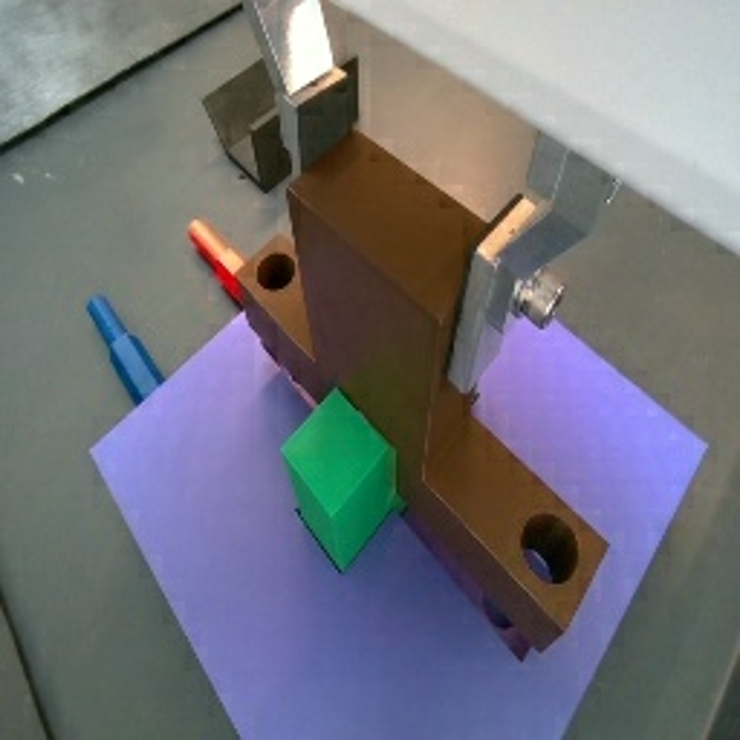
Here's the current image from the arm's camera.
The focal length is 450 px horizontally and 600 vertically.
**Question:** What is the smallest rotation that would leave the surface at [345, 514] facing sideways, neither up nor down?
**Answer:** 2°

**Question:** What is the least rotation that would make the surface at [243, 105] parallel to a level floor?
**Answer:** 52°

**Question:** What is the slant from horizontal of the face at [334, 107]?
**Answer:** 89°

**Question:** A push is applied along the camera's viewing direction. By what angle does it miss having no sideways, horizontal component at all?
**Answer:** 35°

